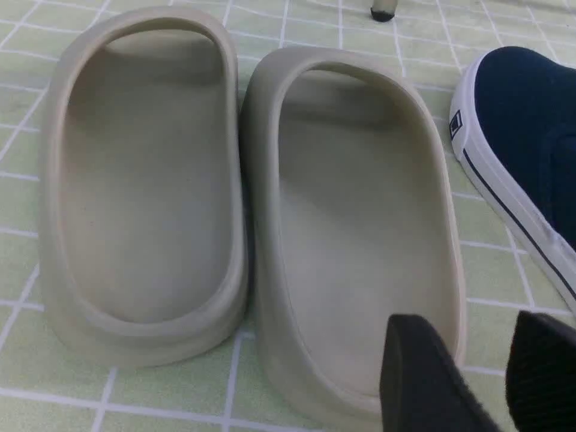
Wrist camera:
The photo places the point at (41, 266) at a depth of 21.8 centimeters.
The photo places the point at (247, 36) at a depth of 45.9 centimeters.
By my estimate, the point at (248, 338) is 24.2 centimeters from the camera.
